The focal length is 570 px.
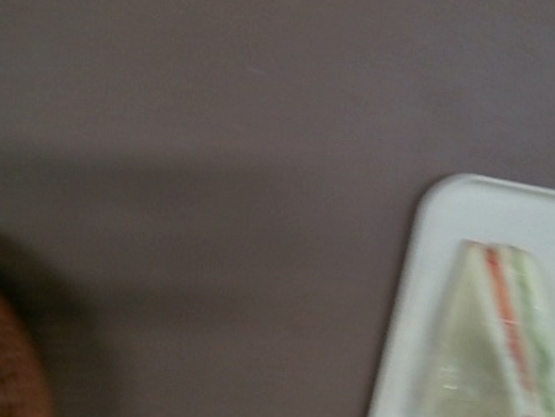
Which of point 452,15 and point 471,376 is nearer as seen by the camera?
point 452,15

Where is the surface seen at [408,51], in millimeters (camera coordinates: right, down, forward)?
(88, -105, 388)

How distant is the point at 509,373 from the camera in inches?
16.27

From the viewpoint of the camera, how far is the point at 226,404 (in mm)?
429

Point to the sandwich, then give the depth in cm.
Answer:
[500,362], 41.2 cm

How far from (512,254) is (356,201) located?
0.117 metres

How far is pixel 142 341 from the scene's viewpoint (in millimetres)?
424

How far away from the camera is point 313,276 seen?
0.412 meters

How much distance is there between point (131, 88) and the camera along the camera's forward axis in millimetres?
398

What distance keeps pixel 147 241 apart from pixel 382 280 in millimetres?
174

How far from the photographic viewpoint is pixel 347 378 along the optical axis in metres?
0.422

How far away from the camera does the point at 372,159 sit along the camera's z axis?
0.399m

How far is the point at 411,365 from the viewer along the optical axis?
16.36 inches

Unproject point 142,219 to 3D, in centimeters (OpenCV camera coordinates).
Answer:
(-9.9, 0.8, 41.0)

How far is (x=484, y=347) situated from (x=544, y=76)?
0.194 metres

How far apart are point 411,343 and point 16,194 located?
31.0 cm
